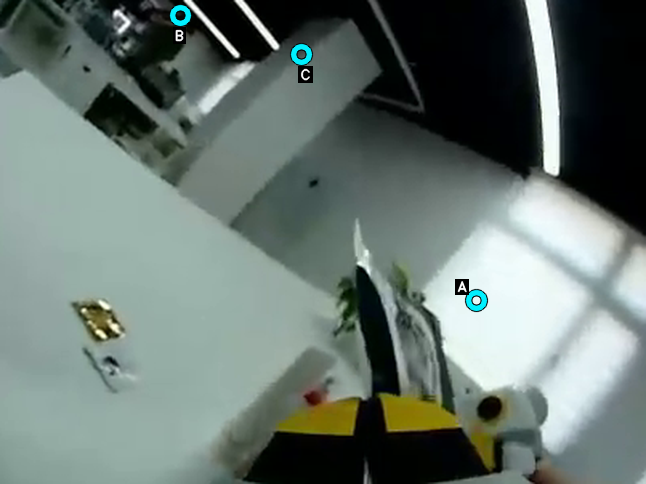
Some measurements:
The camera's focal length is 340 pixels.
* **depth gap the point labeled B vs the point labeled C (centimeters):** 168
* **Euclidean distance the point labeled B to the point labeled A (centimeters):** 603
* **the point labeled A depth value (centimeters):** 243
